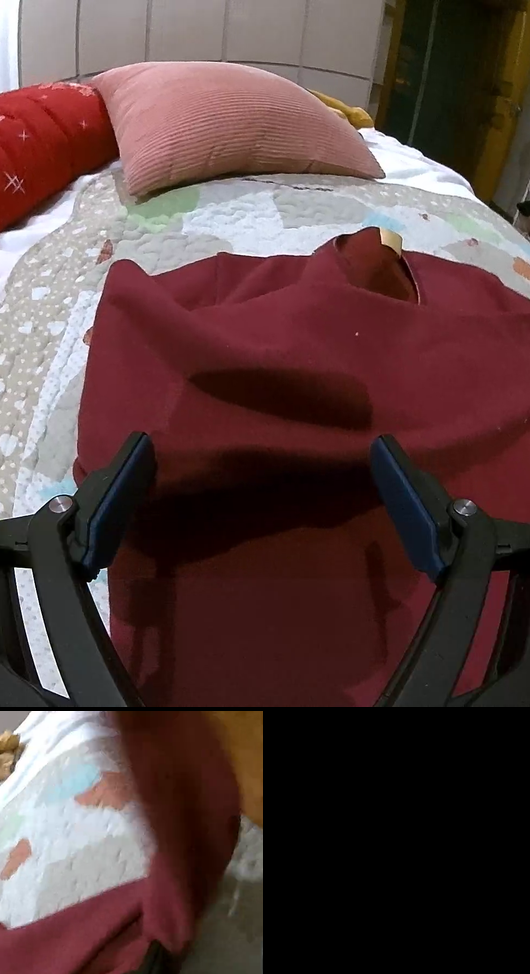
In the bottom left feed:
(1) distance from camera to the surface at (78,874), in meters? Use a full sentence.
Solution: In this image, the depth of the surface at (78,874) is roughly 0.247 meters.
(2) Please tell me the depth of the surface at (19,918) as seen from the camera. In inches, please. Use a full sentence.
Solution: The distance from the camera to the surface at (19,918) is 10.3 inches.
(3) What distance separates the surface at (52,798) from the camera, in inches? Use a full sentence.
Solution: From where the picture was taken, the surface at (52,798) is about 15.3 inches away.
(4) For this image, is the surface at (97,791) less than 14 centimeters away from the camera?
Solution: No
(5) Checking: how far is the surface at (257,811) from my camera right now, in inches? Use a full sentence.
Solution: From the lens, the surface at (257,811) is about 33.9 inches away.
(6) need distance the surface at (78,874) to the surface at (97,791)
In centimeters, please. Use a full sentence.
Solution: Taking depth into account, the surface at (78,874) and the surface at (97,791) are 11.8 centimeters apart.
